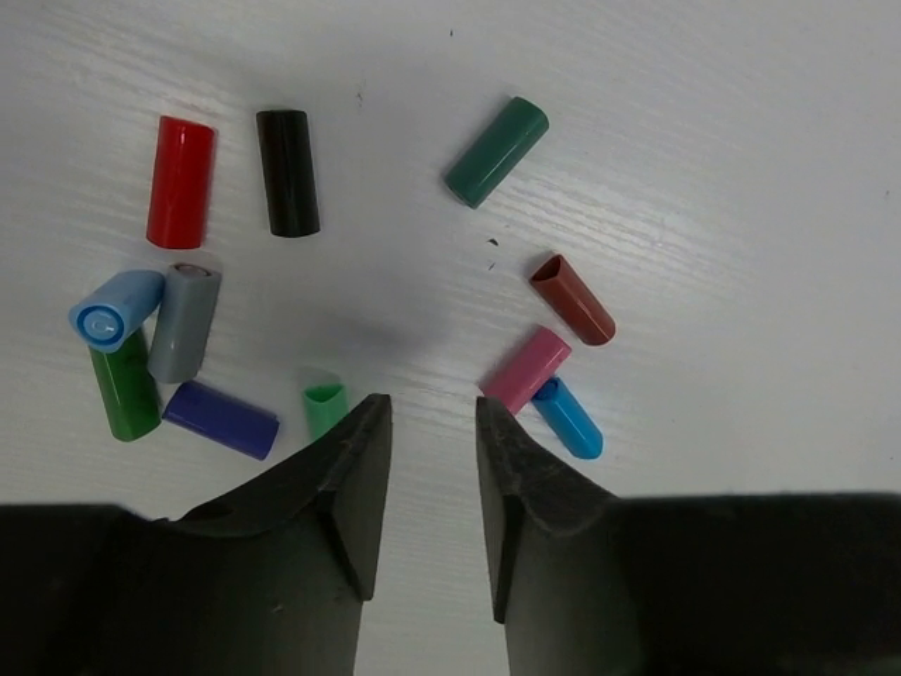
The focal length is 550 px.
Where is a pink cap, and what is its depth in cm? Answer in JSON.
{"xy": [532, 365], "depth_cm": 17.5}
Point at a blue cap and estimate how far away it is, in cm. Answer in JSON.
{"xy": [555, 402], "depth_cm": 17.8}
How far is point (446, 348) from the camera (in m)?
0.170
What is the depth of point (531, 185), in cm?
15.9
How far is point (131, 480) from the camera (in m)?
0.162
